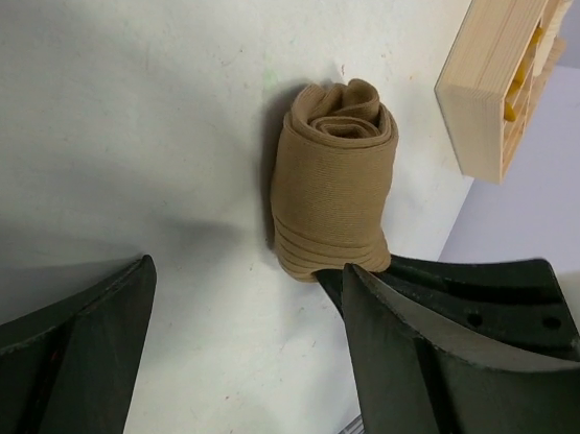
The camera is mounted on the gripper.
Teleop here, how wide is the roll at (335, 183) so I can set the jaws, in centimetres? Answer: It measures about 5.1 centimetres.
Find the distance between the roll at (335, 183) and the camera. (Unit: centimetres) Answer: Its depth is about 16.4 centimetres.
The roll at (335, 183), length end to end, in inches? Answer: around 3.4 inches
